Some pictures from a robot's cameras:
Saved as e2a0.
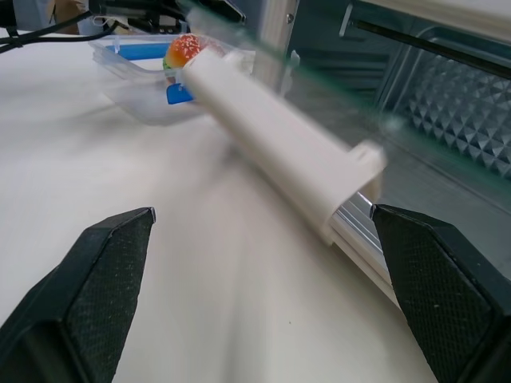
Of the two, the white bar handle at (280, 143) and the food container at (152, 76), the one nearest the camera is the white bar handle.
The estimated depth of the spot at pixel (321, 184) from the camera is 142mm.
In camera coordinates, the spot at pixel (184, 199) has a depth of 285mm.
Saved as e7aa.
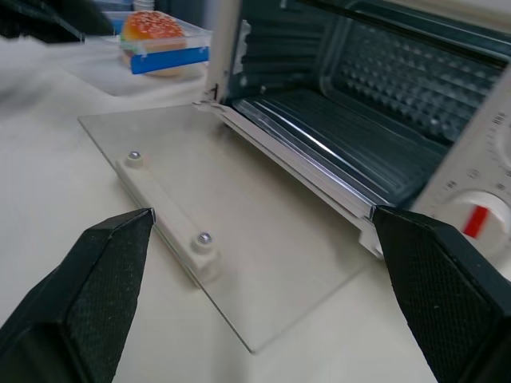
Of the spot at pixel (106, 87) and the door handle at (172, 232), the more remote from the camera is the spot at pixel (106, 87).
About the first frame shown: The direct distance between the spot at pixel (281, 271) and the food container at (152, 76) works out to 234mm.
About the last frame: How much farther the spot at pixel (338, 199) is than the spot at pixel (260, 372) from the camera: 83mm.
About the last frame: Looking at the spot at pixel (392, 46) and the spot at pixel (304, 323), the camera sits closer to the spot at pixel (304, 323).
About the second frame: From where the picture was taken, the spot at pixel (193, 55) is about 469mm away.
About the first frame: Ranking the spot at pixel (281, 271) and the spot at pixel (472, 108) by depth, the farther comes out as the spot at pixel (472, 108).
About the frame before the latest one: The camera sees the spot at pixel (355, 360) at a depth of 188mm.
